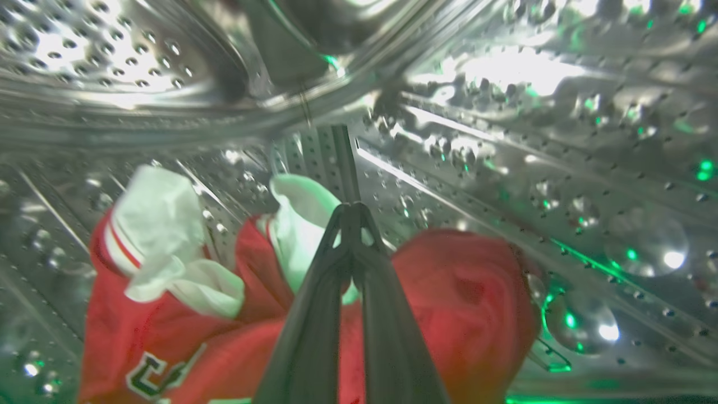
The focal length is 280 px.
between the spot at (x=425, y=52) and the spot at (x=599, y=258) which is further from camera The spot at (x=425, y=52).
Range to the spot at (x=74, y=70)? 19.9 cm.
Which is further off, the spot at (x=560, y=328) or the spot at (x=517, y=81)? The spot at (x=517, y=81).
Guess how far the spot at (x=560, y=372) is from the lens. 12.8 cm.
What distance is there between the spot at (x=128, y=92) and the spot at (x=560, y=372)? 34.6 cm.
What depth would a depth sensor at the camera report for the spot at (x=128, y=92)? 22.0 cm.
